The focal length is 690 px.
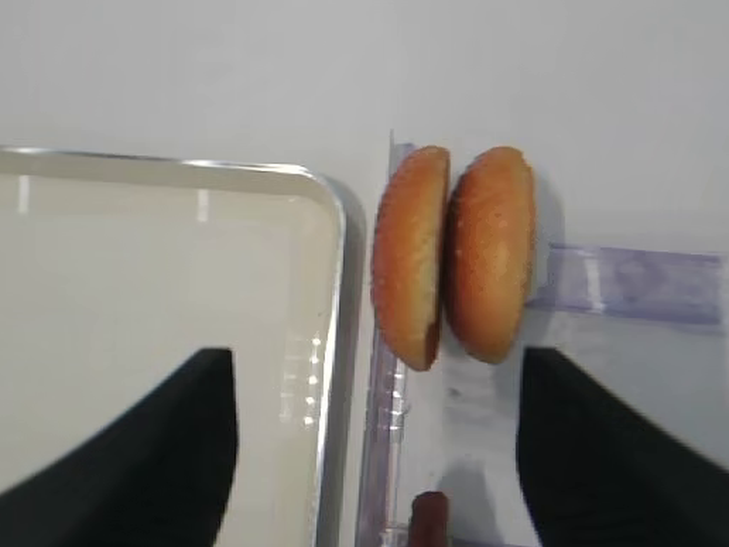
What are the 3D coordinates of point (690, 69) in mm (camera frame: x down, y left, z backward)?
(-102, -163, -341)

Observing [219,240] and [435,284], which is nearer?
[435,284]

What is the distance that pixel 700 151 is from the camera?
0.337m

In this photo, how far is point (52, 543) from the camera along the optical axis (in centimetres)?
6.4

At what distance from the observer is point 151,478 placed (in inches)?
3.16

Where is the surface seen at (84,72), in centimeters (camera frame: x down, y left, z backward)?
(-11.2, 15.6, -38.8)

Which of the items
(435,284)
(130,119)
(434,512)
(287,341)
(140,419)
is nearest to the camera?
(140,419)

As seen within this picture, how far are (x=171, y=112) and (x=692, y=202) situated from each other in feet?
0.904

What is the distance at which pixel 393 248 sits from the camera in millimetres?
254

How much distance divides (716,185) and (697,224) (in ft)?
0.069

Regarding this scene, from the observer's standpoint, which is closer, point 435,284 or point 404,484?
point 435,284

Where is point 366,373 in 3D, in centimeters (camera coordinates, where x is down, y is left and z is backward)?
(5.1, -0.1, -35.3)

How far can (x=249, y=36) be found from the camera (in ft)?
1.233

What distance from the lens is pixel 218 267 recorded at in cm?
36.7

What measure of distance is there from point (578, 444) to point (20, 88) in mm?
398

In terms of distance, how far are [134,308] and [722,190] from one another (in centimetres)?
30.4

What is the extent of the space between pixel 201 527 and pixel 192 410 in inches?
0.60

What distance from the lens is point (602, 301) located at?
0.337 m

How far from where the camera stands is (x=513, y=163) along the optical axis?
0.886 feet

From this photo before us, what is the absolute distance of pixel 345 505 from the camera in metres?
0.347

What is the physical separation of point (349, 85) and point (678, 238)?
18.4cm

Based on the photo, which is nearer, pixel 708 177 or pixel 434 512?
pixel 434 512

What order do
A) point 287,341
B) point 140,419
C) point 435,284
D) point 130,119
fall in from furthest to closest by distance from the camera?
1. point 130,119
2. point 287,341
3. point 435,284
4. point 140,419
